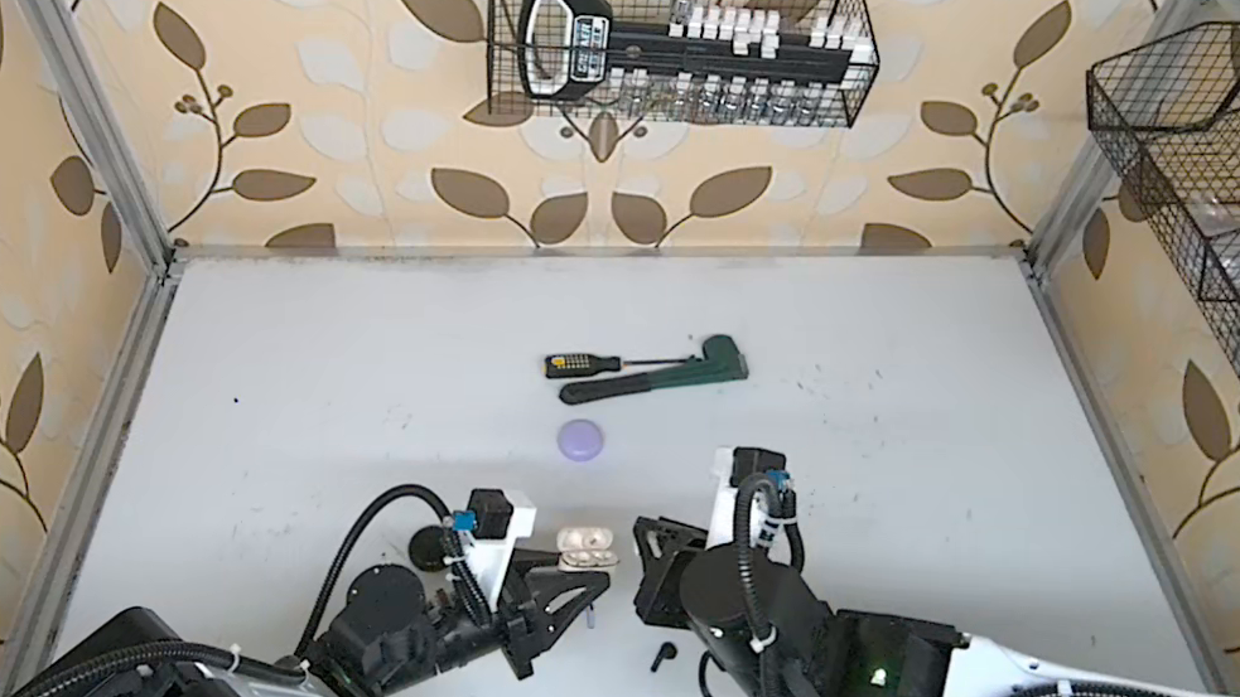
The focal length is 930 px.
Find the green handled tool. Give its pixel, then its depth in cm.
(597, 377), 109.1 cm
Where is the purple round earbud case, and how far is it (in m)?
(580, 439), 1.040 m
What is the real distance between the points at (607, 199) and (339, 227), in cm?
35.7
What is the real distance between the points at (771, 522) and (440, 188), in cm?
69.3
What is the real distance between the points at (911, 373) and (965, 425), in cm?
8.6
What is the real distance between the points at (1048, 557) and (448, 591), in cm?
62.8
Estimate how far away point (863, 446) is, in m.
1.04
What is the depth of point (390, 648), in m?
0.66
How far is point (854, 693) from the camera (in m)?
0.55
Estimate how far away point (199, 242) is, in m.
1.27
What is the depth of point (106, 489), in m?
1.02
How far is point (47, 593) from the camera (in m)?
0.98
